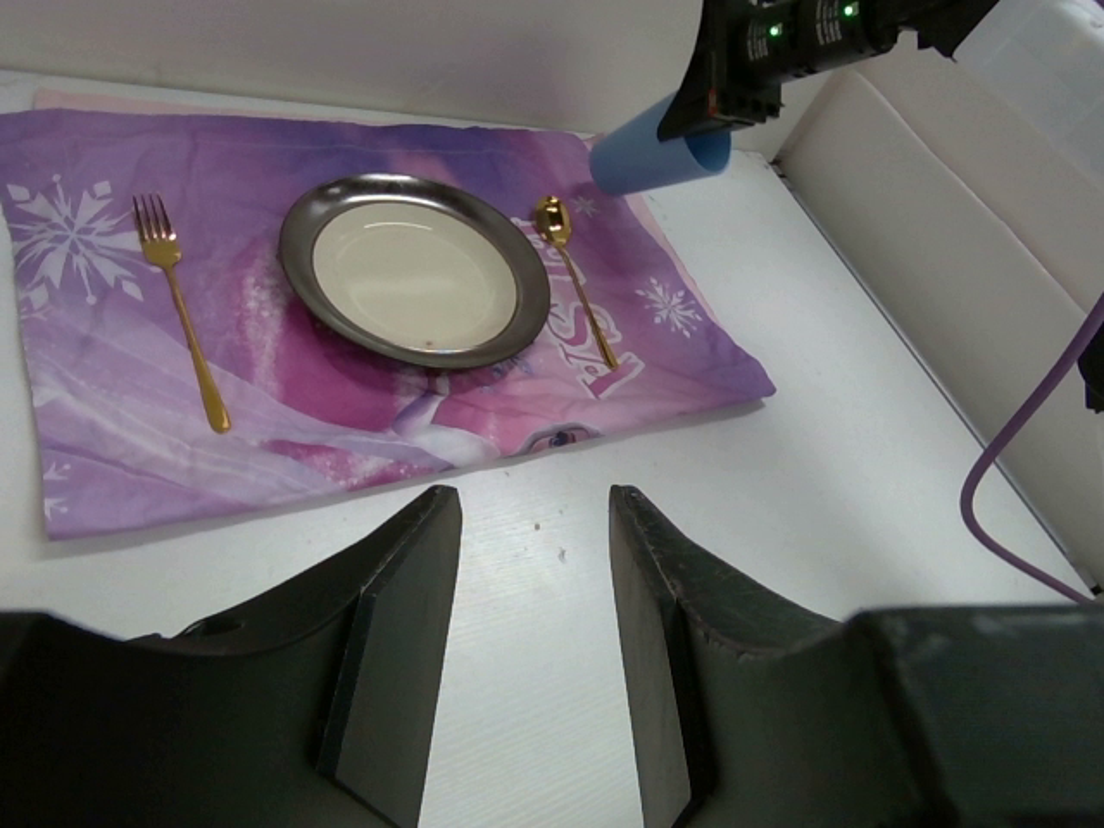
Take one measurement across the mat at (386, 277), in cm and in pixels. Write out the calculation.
True span ≈ 57.5 cm
Endpoints: (21, 328), (662, 239)
Apparent span = sqrt((662 - 21)^2 + (328 - 239)^2) = 647 px
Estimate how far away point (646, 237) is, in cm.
74.1
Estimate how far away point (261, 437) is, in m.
0.44
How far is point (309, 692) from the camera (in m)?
0.06
